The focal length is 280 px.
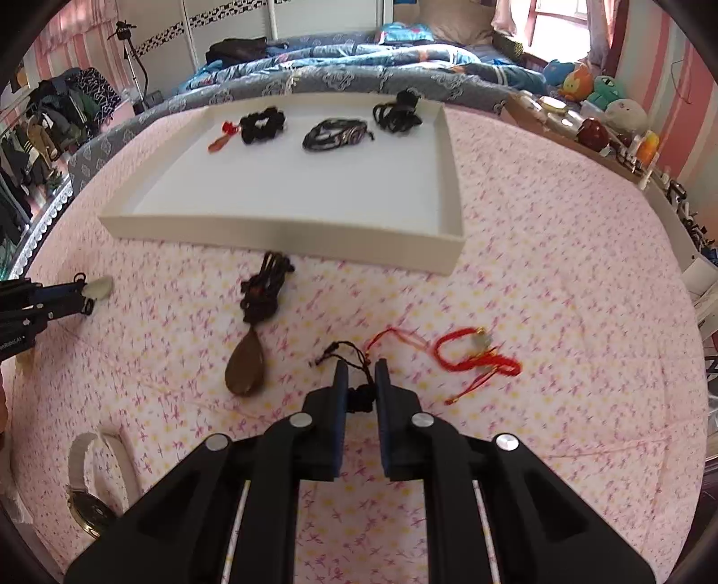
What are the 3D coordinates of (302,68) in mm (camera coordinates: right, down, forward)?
(-166, -654, 590)

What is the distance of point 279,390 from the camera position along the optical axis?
0.14 metres

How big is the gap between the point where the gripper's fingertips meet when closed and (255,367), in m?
0.06

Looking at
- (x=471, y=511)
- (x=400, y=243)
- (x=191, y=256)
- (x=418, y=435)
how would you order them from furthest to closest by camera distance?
(x=191, y=256) > (x=400, y=243) > (x=418, y=435) > (x=471, y=511)

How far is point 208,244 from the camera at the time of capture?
186 millimetres

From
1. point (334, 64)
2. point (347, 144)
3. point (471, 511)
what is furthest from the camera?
point (334, 64)

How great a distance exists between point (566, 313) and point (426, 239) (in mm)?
121

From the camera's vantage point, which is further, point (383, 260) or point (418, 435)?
point (383, 260)

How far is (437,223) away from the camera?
0.638 ft

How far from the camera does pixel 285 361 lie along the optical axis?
14.6 centimetres

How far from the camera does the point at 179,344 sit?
0.15 m

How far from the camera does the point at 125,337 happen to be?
0.490ft

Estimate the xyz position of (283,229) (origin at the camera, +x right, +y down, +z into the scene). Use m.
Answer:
(-0.046, -0.039, 0.158)

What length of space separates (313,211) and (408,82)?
1.909ft

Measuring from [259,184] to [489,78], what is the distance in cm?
87.4

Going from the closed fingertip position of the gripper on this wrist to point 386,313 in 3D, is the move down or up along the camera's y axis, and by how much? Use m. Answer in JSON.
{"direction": "up", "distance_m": 0.026}

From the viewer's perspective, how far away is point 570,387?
0.430ft

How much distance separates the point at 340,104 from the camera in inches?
11.22

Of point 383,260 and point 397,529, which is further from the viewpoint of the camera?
point 383,260

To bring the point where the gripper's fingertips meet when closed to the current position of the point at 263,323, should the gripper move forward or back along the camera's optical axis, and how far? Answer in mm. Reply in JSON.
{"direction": "forward", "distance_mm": 28}

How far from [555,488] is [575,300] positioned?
17.5cm

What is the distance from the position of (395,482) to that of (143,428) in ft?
0.50

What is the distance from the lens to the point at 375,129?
0.28 meters

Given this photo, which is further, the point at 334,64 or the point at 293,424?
the point at 334,64

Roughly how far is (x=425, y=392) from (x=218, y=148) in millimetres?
330

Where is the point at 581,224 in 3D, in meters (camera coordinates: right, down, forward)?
(0.225, -0.072, 0.207)

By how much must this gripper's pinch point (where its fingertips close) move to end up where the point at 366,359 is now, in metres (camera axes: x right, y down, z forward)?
(0.002, -0.002, 0.017)
